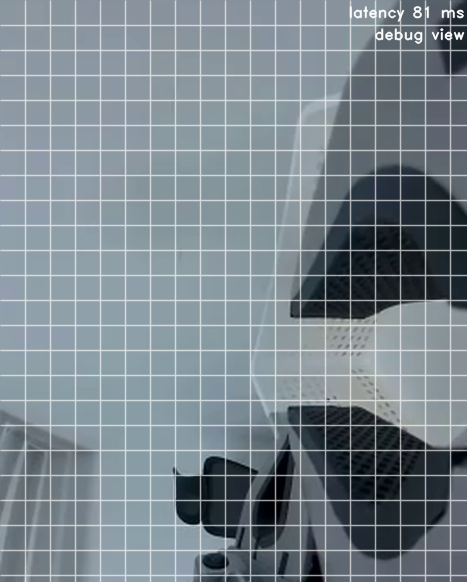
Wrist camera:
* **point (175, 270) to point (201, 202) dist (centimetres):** 23
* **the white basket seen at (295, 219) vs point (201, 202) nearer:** white basket seen at (295, 219)
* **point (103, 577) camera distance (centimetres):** 65
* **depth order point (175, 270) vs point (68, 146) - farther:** point (175, 270)
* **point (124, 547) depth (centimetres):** 83
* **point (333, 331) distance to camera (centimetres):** 41
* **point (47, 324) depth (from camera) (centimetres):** 78
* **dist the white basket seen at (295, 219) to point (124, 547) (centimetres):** 160
